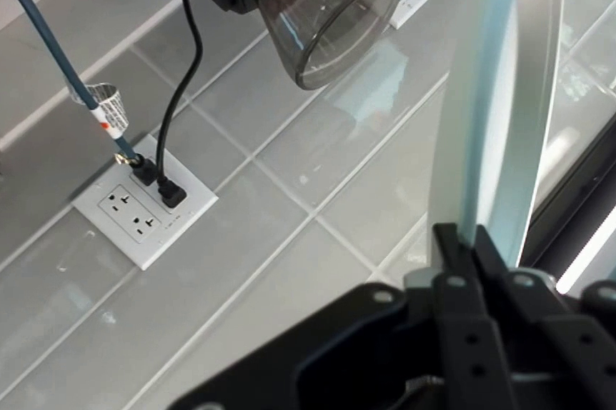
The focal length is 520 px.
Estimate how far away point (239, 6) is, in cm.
52.1
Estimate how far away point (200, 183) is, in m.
0.623
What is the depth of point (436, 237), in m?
0.160
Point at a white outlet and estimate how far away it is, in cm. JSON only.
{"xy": [143, 226], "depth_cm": 60.1}
